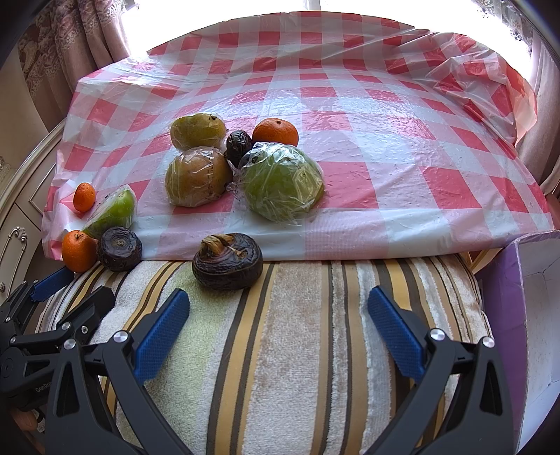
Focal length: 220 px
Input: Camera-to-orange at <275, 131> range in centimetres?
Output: Approx. 17.0 centimetres.
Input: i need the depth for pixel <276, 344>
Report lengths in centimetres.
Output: Approx. 8.6 centimetres.
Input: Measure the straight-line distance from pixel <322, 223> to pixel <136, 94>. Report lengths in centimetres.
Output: Approx. 48.6 centimetres.
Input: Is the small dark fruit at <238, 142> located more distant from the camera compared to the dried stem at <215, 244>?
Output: Yes.
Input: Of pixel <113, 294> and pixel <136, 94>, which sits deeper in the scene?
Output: Pixel <136, 94>.
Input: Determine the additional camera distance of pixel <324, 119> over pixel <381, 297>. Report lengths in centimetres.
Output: Approx. 14.1 centimetres.
